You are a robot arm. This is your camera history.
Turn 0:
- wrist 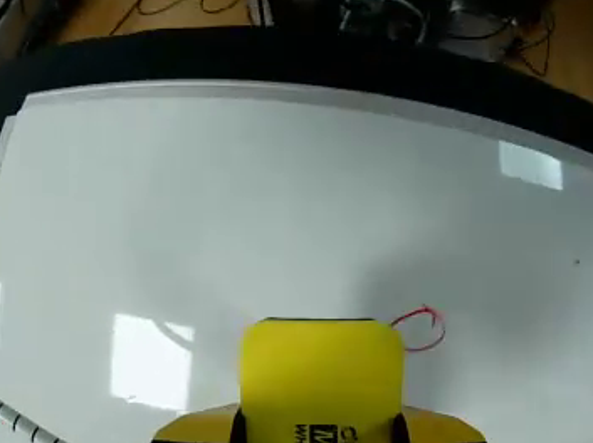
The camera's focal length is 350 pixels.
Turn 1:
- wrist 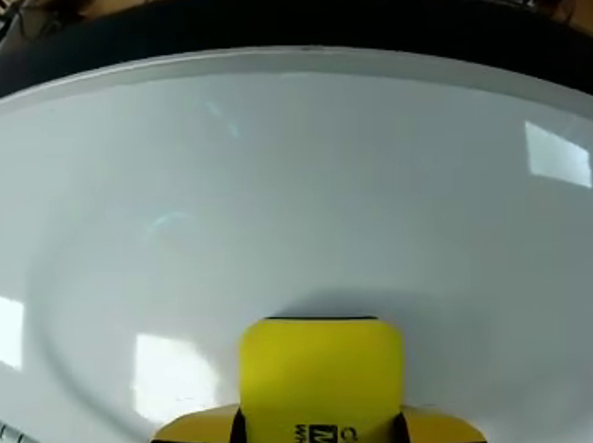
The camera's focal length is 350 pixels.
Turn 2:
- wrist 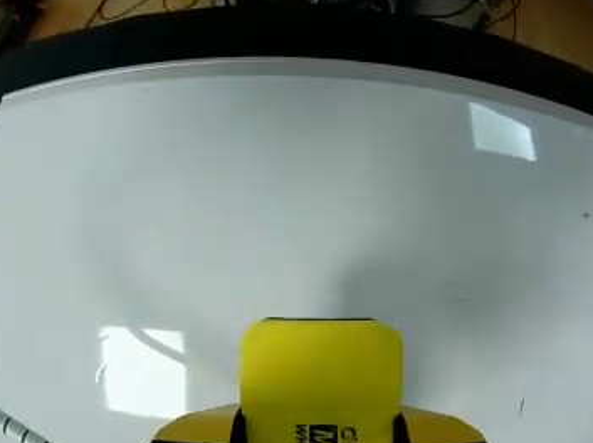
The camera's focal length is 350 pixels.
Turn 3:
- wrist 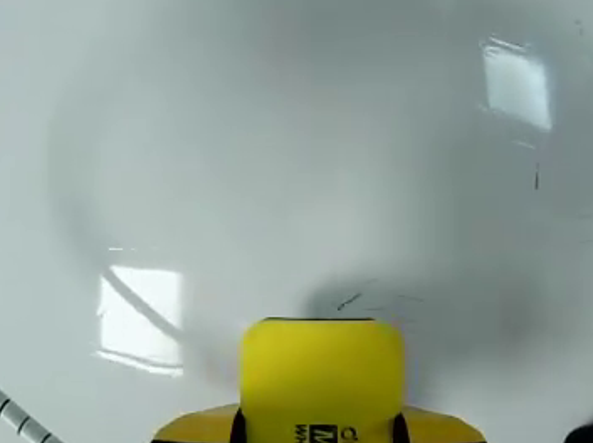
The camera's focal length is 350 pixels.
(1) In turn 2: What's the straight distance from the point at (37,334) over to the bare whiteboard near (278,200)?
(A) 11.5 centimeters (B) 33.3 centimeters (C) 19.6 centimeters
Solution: C
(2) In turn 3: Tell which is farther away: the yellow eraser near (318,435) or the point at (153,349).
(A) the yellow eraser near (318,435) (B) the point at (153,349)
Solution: B
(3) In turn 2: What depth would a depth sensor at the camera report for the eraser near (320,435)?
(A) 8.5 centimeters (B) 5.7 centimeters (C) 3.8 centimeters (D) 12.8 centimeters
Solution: A
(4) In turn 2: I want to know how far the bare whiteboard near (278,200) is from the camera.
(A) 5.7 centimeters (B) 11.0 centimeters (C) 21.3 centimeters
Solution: C
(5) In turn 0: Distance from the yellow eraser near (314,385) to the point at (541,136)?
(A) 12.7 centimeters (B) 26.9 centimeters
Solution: B
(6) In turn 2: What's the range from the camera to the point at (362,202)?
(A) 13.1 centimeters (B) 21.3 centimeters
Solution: B
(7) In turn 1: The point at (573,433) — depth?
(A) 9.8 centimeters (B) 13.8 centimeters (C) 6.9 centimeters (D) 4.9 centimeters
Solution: A
